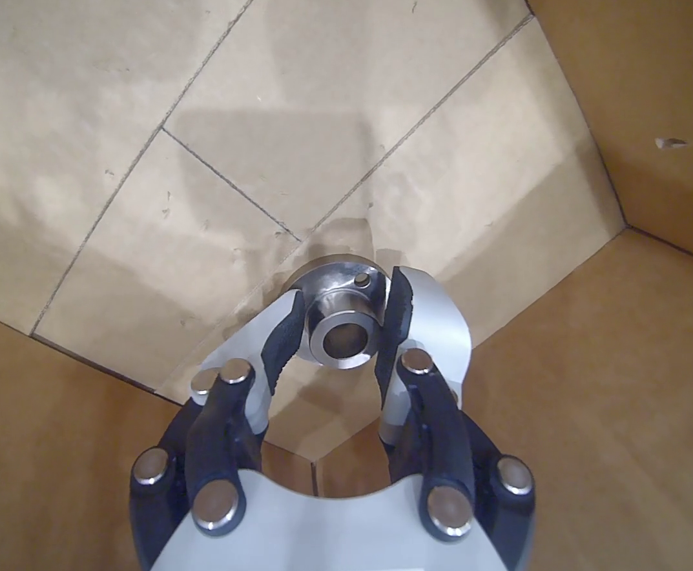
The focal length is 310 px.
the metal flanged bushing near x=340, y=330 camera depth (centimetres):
12.2
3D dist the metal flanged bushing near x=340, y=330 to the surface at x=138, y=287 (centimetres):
8.1
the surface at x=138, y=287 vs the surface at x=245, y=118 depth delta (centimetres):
2.2
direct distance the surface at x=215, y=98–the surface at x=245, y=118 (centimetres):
1.0
